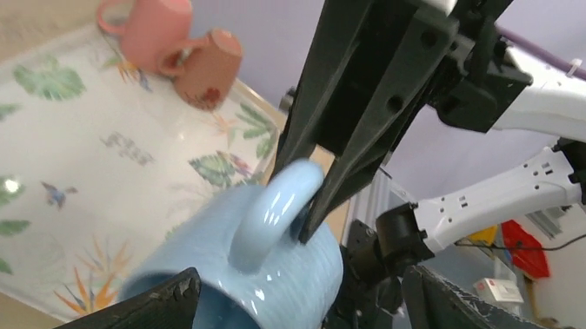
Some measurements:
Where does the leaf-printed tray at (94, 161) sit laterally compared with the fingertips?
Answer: 0.262 m to the left
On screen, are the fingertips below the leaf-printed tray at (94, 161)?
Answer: yes
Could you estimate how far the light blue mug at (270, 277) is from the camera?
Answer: 0.162 m
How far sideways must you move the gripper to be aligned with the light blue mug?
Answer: 0.017 m to the left
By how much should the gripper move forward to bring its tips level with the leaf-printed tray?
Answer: 0.249 m
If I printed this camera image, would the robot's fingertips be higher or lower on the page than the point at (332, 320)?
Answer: higher
